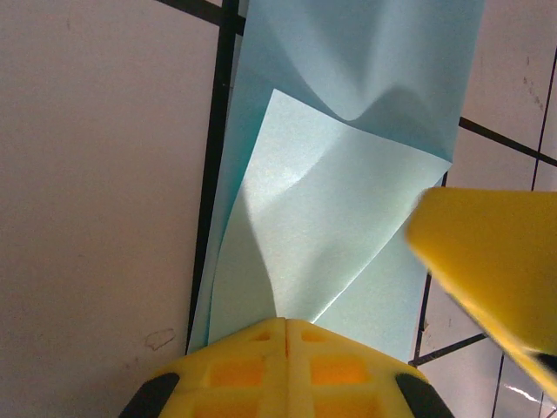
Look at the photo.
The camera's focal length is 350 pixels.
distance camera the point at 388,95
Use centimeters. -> 10.7 centimeters
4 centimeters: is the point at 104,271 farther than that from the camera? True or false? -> true
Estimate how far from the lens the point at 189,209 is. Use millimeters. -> 74 millimeters
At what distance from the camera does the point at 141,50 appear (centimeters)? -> 6.4 centimeters
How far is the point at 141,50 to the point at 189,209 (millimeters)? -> 32 millimeters
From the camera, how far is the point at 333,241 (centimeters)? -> 9.9 centimeters
